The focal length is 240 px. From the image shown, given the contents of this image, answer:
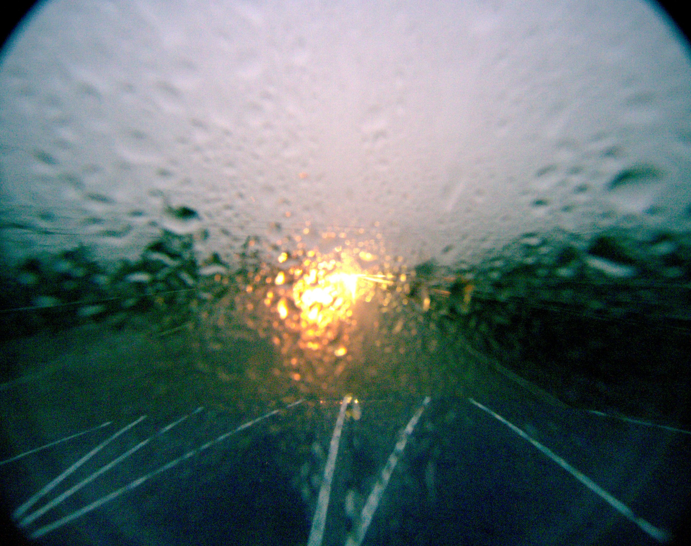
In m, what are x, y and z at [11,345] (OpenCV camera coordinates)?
(-8.92, 1.85, 6.46)

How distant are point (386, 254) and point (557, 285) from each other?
2902cm

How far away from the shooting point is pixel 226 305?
533 inches

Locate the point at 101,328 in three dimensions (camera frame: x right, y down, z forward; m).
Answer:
(-8.43, 1.79, 8.34)

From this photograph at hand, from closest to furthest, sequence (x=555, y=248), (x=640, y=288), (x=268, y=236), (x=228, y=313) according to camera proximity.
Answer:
1. (x=228, y=313)
2. (x=640, y=288)
3. (x=555, y=248)
4. (x=268, y=236)

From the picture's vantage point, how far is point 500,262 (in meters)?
32.7

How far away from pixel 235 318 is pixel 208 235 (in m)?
34.1

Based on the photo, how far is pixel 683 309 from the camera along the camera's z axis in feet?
9.22

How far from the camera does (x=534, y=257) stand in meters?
28.3

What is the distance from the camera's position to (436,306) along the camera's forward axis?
9.87 m

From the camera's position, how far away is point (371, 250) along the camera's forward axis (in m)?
3.90

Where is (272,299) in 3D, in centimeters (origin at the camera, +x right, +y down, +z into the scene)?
(-499, 157, 1619)

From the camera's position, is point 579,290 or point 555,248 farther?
point 555,248

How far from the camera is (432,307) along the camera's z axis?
990 centimetres

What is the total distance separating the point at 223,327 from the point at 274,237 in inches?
1443

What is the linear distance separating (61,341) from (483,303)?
1163cm

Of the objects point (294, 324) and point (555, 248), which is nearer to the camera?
point (294, 324)

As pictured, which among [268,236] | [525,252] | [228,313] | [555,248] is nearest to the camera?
[228,313]

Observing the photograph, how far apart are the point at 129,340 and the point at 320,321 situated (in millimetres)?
5258

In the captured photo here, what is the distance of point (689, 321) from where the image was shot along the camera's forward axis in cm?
275

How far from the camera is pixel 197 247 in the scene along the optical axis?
1914cm

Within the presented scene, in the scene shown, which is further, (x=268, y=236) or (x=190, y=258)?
(x=268, y=236)

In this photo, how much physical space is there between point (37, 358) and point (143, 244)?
14525 millimetres
